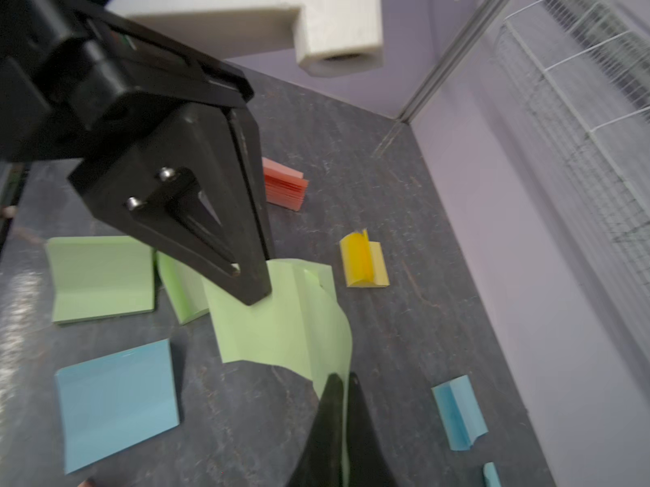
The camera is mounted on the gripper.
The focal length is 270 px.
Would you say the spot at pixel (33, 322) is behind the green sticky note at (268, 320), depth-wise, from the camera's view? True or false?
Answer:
True
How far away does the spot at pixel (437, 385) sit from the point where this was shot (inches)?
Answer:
17 in
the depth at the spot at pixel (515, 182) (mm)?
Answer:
534 mm
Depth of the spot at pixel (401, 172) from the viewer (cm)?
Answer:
65 cm
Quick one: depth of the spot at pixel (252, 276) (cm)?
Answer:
11 cm
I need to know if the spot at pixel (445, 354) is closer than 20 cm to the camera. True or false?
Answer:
False
